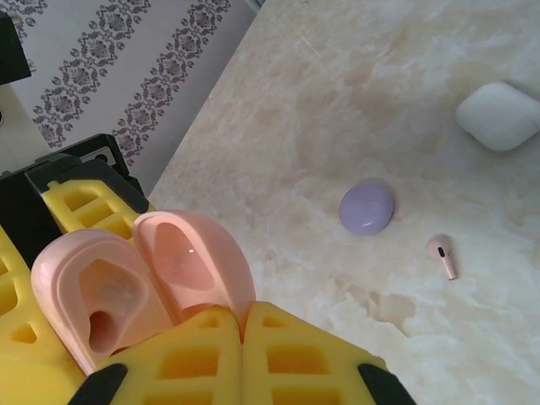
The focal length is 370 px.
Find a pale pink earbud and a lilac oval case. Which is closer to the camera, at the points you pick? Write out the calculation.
Pale pink earbud: at (439, 246), depth ≈ 27.2 cm
Lilac oval case: at (367, 207), depth ≈ 32.3 cm
Depths: 27.2 < 32.3
Answer: pale pink earbud
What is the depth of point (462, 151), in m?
0.30
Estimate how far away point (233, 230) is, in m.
0.47
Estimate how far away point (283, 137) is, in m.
0.49
